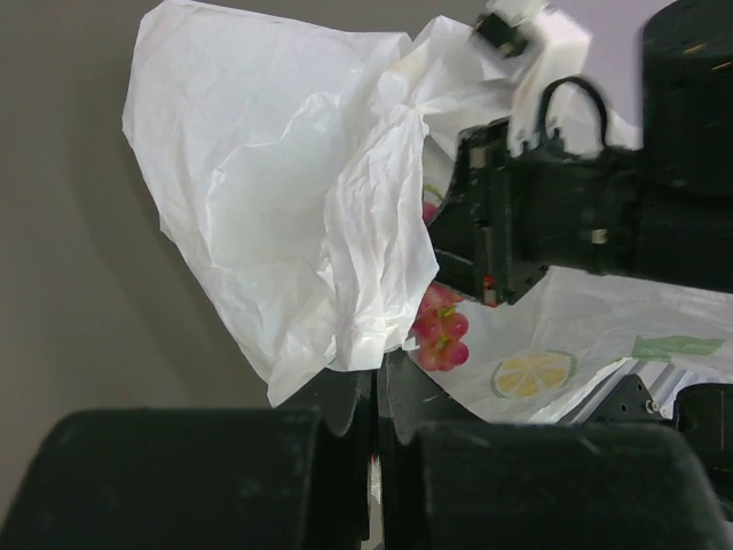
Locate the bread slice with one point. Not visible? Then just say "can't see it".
can't see it
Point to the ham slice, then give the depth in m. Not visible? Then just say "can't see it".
can't see it
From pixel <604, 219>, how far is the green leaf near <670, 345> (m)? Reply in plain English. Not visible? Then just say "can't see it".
Approximately 0.133 m.
